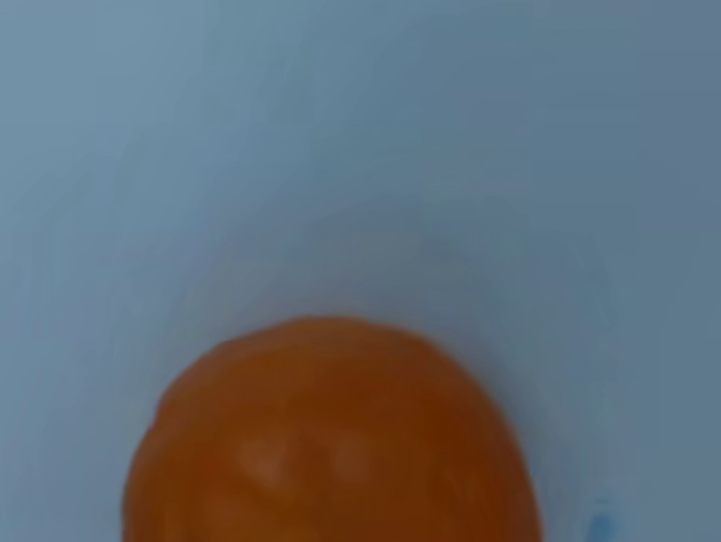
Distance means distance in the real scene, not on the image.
The straight-line distance between the point at (704, 105) and the point at (324, 12) is 7.2 cm.
From the viewpoint of this photo, the point at (183, 434) is 16.0 cm away.
The camera is separated from the point at (93, 94) by 18.3 cm.
The z-distance from the camera to the point at (699, 146) is 19.6 cm.
